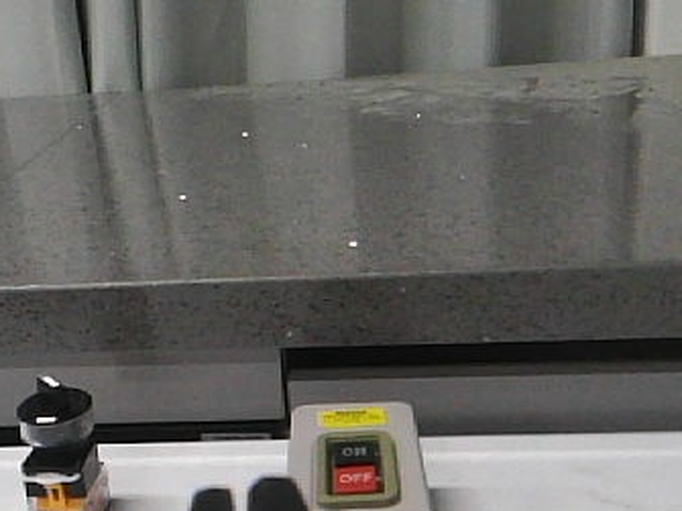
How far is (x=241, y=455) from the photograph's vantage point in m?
0.531

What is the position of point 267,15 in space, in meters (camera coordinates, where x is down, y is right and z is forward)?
(-0.274, -0.084, 1.151)

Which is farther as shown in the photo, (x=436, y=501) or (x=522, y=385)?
(x=522, y=385)

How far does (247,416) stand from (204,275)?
0.086 metres

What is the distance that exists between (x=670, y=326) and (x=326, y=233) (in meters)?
0.187

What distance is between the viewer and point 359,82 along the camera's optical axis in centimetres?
107.8

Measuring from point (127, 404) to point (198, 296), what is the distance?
8.3 cm

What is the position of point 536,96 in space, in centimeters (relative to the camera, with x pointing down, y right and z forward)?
(-14.2, 17.4, 93.4)

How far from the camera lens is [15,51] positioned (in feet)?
3.641

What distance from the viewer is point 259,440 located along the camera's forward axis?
1.792 feet

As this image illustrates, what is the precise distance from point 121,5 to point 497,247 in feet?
2.262

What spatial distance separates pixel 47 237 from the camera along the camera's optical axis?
0.593 metres

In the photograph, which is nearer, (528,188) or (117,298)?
(117,298)

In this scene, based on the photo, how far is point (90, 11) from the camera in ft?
3.609

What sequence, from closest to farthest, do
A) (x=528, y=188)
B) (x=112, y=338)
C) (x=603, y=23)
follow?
(x=112, y=338) → (x=528, y=188) → (x=603, y=23)

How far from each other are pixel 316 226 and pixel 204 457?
151 mm

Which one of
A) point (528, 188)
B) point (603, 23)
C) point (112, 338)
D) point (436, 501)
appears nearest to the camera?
point (436, 501)

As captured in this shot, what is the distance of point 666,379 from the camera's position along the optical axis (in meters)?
0.535

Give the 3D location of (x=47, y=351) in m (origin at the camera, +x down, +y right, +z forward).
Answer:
(0.051, -0.155, 0.519)

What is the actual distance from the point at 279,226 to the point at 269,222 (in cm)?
1.3

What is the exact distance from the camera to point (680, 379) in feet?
1.756

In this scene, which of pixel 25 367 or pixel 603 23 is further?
pixel 603 23

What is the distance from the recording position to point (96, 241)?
0.584 meters
